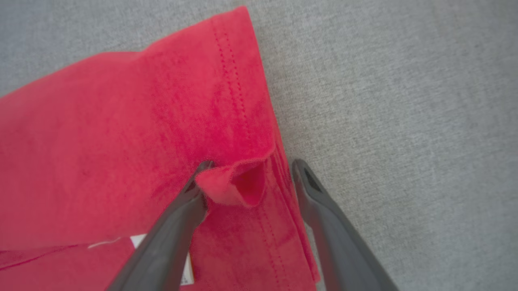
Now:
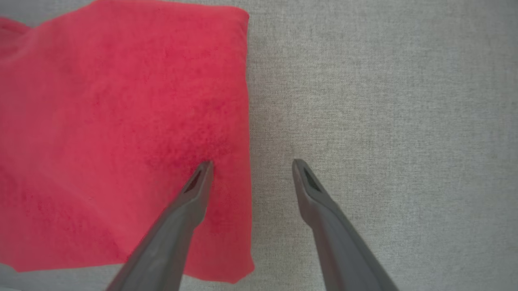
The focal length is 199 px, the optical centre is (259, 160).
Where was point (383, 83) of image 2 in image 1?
[286, 79]
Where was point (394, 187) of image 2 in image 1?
[342, 207]
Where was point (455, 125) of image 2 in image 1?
[402, 101]
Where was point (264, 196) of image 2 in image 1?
hidden
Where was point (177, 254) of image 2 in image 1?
on the gripper
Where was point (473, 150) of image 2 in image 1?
[439, 127]
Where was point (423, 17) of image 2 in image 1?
out of view
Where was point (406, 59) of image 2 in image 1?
[307, 38]
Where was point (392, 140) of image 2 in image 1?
[320, 147]
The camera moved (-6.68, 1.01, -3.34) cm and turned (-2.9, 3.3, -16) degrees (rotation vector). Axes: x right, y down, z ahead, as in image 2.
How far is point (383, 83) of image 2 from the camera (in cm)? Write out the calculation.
Same point in image 1: (286, 79)
Lens distortion: small
With the camera's turn undone = (286, 79) rotated by (2.9, -3.3, 16) degrees = (298, 77)
Shift in x = 298 - 383 = -85 px
Pixels from centre = 298 - 259 = 39 px
Depth = (focal length · move right - pixels from centre · move ahead) / shift = (199 · (-6.68) - 39 · (-3.34)) / (-85) = (-1329.32 - (-130.26)) / (-85) = -1199.06 / (-85) = 14.1 cm
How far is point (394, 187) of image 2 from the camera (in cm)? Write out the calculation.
Same point in image 1: (342, 207)
Lens distortion: small
With the camera's turn undone = (342, 207) rotated by (2.9, -3.3, 16) degrees = (314, 215)
Shift in x = 314 - 394 = -80 px
Pixels from centre = 314 - 259 = 55 px
Depth = (focal length · move right - pixels from centre · move ahead) / shift = (199 · (-6.68) - 55 · (-3.34)) / (-80) = (-1329.32 - (-183.7)) / (-80) = -1145.62 / (-80) = 14.3 cm
